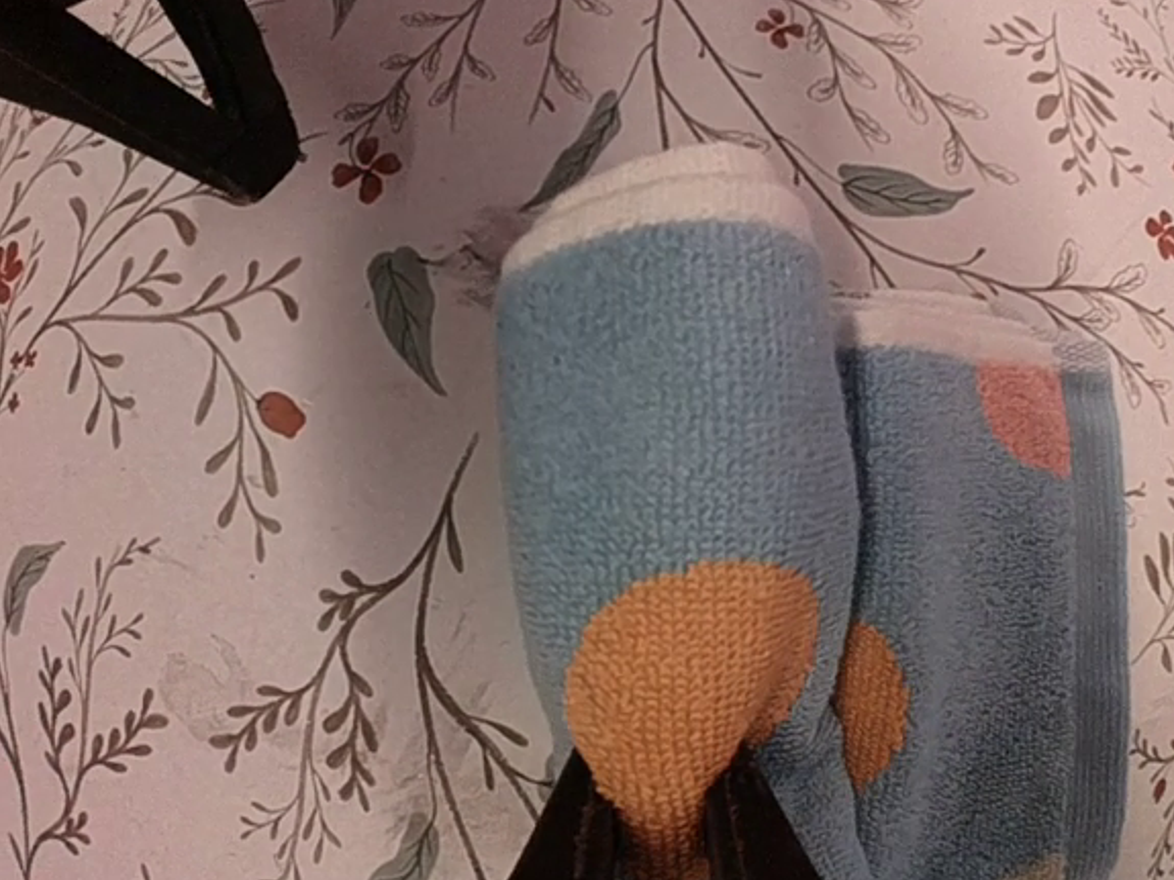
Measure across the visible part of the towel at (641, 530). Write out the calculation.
True span ≈ 4.6 cm
Opposite edges: (511, 539), (858, 517)
Span in pixels = √((858 - 511)² + (539 - 517)²) = 348 px
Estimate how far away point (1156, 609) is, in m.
0.137
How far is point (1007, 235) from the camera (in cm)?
15.0
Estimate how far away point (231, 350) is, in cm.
12.4
